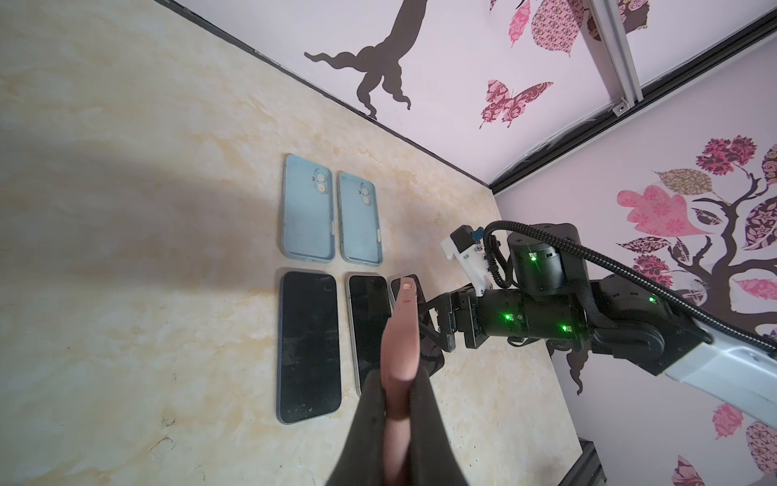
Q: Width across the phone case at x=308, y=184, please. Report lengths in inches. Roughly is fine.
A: Around 3 inches.
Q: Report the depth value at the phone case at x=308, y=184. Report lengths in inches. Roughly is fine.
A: Around 16 inches.
